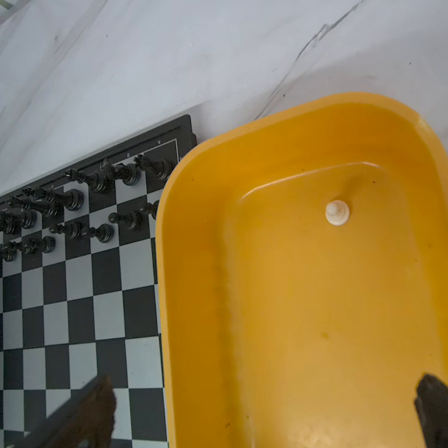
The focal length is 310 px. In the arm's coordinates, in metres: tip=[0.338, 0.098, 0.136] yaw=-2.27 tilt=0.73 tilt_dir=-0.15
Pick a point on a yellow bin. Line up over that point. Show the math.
Yellow bin: pixel (311, 313)
Spot straight below the gripper: (335, 324)
Offset right in the image ≈ -0.016 m
Offset up in the image ≈ 0.006 m
Image right, in the arm's axes = (cos(yaw), sin(yaw)) = (cos(-2.27), sin(-2.27)) = (-0.644, -0.765)
Image up, in the arm's axes = (-sin(yaw), cos(yaw)) = (0.765, -0.644)
Move = offset right × image right + offset up × image up = -0.016 × (-0.644, -0.765) + 0.006 × (0.765, -0.644) = (0.015, 0.008) m
Goal = tip + move = (0.338, 0.098) + (0.015, 0.008) = (0.353, 0.106) m
Length of the move = √(0.015² + 0.008²) = 0.017 m
Lined up to begin with (within 0.02 m)? 0.017 < 0.02, so yes
